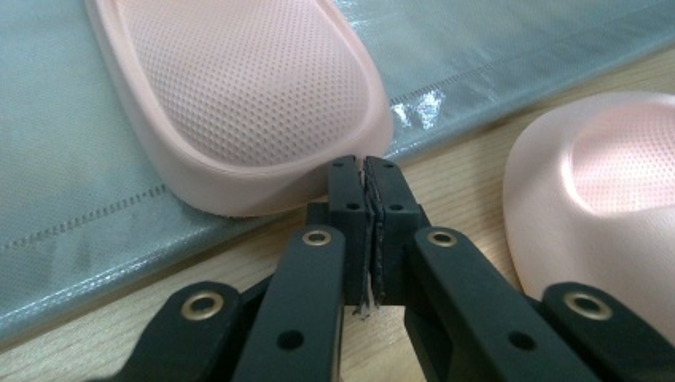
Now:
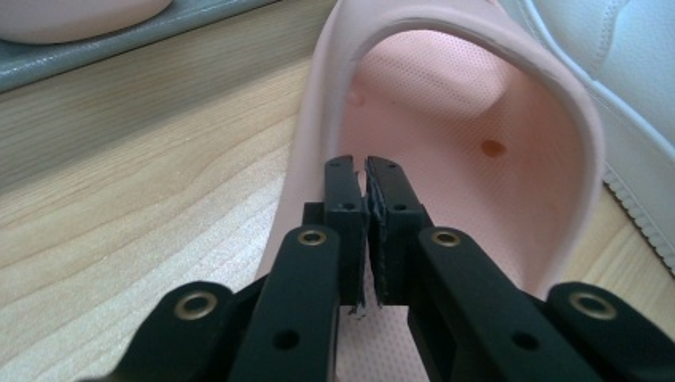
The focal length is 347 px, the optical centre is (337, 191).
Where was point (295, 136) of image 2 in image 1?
hidden
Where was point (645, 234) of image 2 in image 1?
out of view
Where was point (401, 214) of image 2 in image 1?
on the gripper
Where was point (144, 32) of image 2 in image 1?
hidden
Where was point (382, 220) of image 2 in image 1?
on the gripper
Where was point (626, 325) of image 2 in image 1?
on the gripper
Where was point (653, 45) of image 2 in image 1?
out of view
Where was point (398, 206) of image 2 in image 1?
on the gripper
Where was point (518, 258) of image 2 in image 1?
out of view
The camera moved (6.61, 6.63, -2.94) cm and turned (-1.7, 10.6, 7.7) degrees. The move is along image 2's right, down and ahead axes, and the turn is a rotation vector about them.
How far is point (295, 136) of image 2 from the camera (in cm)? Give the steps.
In image 1: hidden, so can't triangulate
Estimated depth ≈ 15.7 cm
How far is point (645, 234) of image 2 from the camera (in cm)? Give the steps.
In image 1: out of view, so can't triangulate
Estimated depth ≈ 17.1 cm
